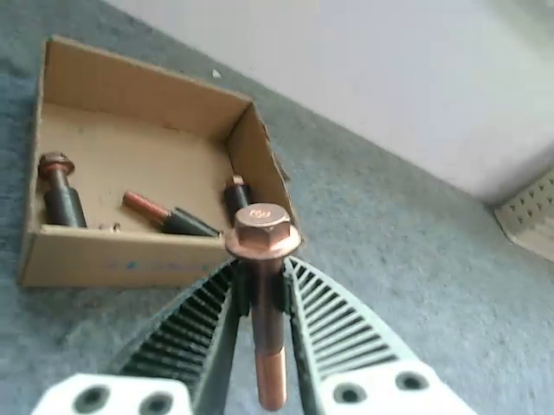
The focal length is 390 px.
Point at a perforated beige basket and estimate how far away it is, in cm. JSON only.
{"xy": [525, 218], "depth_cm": 60.8}
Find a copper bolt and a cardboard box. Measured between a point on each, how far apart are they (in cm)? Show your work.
Copper bolt: pixel (137, 202), depth ≈ 25.6 cm
Cardboard box: pixel (143, 129), depth ≈ 30.8 cm
Difference across the image ≈ 6.0 cm
Depth difference = 30.8 - 25.6 = 5.2 cm
Distance = √(difference across the image² + depth difference²) = √(6.0² + 5.2²) = 7.9 cm
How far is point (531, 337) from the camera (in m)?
0.459
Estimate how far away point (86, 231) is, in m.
0.175
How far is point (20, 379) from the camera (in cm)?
17.3
